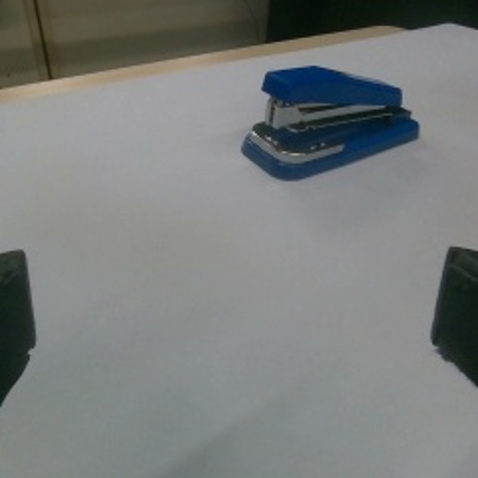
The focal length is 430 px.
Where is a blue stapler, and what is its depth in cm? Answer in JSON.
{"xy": [337, 118], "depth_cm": 29.4}
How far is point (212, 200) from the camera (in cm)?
26.3
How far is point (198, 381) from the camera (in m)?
0.168
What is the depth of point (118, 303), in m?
0.199
